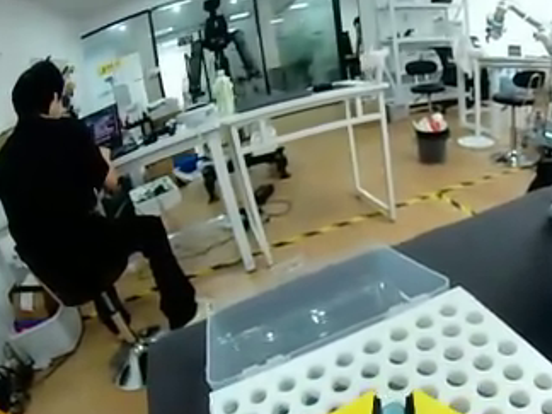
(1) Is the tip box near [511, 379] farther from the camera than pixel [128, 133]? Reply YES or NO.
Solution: NO
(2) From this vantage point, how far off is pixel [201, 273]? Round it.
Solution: 1.9 m
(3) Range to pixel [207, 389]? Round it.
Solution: 0.2 m
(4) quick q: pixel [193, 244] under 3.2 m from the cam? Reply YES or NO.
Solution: YES
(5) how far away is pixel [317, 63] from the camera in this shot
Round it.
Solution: 5.6 m
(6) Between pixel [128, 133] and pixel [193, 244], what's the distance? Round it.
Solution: 1.8 m
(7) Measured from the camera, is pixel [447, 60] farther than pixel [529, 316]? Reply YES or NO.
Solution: YES
